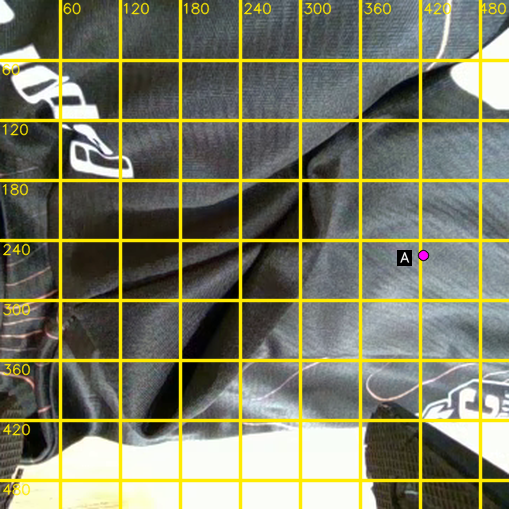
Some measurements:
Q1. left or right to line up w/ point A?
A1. Right

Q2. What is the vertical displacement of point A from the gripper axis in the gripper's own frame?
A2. Up: 0.019 metres

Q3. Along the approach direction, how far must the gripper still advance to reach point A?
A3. 0.038 metres

